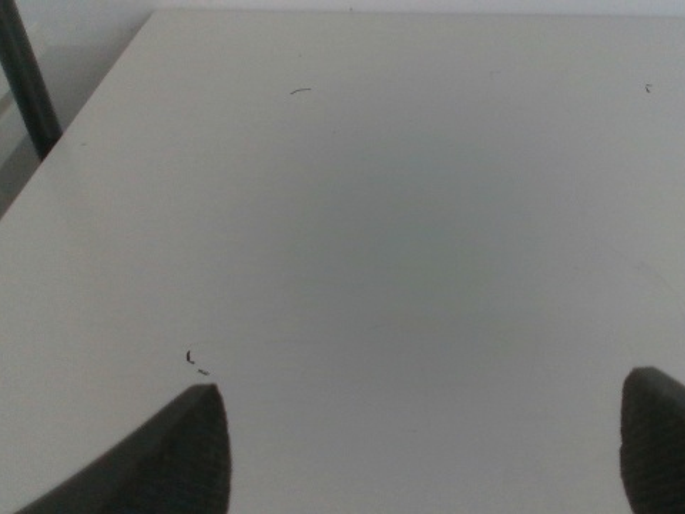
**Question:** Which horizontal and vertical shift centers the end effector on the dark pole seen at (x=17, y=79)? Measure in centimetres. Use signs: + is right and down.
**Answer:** -23.1, -3.4

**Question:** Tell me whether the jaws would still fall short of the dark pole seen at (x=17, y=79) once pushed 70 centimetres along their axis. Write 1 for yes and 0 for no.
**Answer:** 0

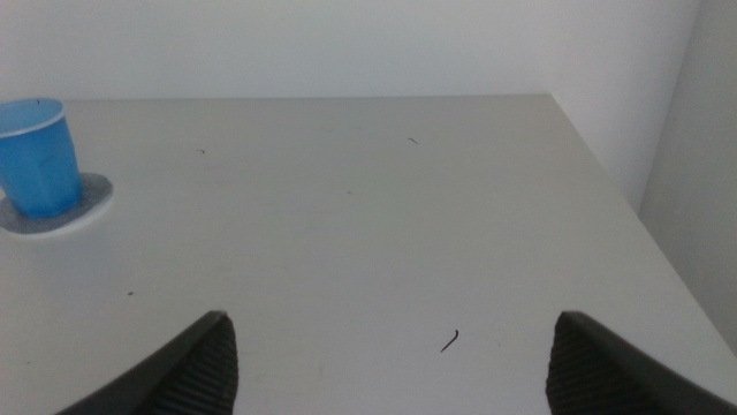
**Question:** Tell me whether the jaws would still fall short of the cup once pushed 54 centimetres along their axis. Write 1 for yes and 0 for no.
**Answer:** 0

